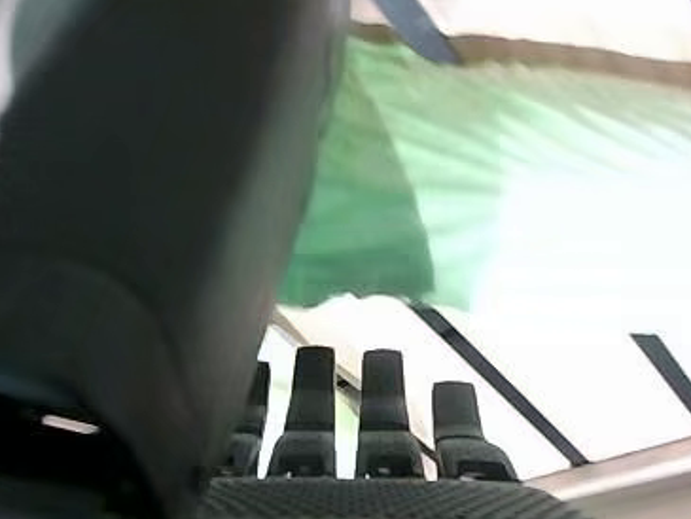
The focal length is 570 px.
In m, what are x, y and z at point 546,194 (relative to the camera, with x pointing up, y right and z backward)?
(0.022, 0.068, -0.200)

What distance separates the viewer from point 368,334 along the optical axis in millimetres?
283

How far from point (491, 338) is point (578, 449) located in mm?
126

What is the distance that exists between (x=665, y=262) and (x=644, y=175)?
38mm

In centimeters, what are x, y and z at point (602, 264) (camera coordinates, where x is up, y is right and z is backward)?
(-0.2, 9.3, -21.3)

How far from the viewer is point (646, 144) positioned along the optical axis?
0.19m

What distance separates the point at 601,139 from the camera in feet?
0.64

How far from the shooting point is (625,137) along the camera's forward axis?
193mm

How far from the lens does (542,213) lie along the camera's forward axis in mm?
204

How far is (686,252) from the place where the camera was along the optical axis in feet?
0.68

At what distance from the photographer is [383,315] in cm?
27.4

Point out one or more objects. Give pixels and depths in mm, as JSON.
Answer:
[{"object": "leaves", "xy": [568, 201], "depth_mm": 201}]

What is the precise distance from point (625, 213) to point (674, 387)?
0.15 metres

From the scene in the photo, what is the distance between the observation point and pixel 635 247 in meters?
0.21
